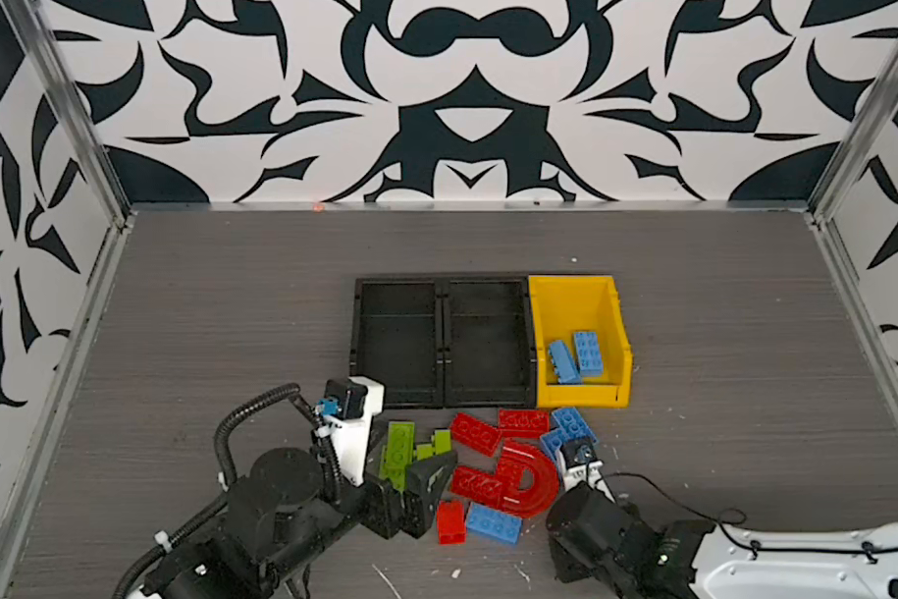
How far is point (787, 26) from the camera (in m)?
1.050
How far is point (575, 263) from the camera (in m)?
1.175
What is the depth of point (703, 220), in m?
1.281
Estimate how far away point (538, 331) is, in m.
0.991
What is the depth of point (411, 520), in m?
0.677
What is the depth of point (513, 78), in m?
1.101
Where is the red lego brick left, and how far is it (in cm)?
(467, 430), 95.7 cm
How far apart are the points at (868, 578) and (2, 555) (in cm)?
93.9
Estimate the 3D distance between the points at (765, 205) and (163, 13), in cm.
100.4
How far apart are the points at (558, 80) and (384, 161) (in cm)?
30.6
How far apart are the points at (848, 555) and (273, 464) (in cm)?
42.3
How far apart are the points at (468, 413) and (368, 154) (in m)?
0.466
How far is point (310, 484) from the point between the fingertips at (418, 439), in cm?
19.9
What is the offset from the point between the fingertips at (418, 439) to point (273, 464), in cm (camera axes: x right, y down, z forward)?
-11.0, -1.5, -17.3
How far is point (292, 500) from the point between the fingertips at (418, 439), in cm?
21.5
